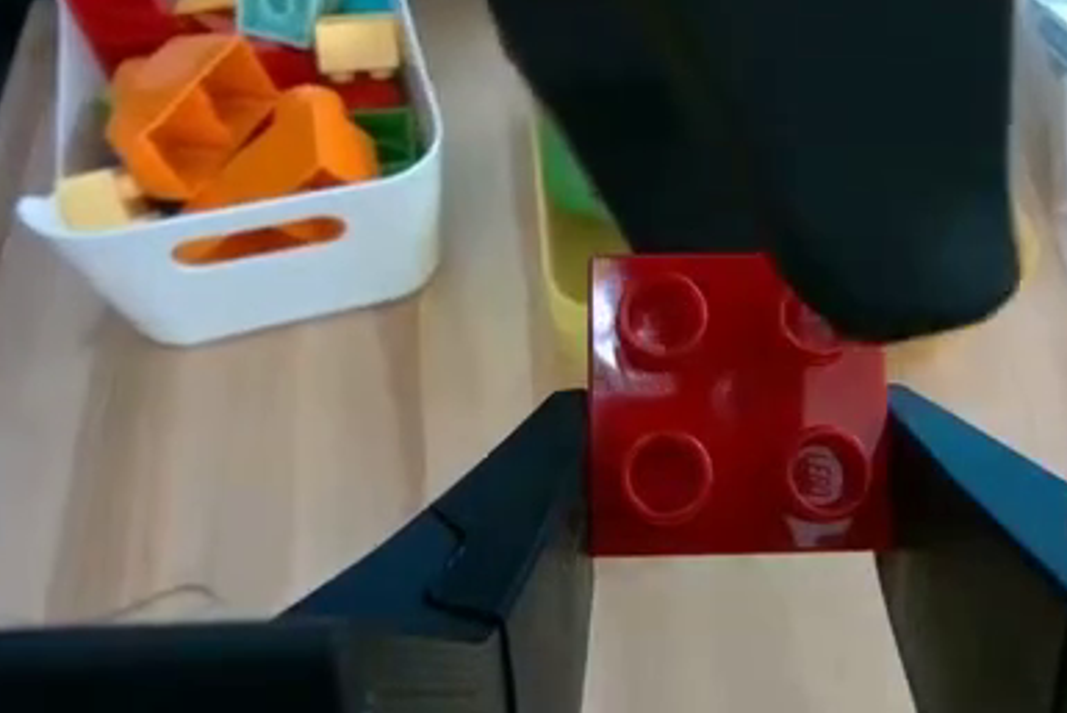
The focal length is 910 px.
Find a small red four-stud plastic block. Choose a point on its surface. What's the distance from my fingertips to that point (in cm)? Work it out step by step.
Where the fingertips would meet: pixel (747, 442), depth ≈ 10.9 cm
Small red four-stud plastic block: pixel (735, 470), depth ≈ 9.1 cm
Ahead = object depth - fingertip depth = 9.1 - 10.9 = -1.8 cm
Right of the fingertips ≈ -0.3 cm
Down from the fingertips ≈ 0.0 cm
Distance = √(ahead² + right² + down²) = √((-1.8)² + (-0.3)² + 0.0²) = 1.8 cm
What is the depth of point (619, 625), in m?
0.31
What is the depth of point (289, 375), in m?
0.35
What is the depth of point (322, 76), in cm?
38.2
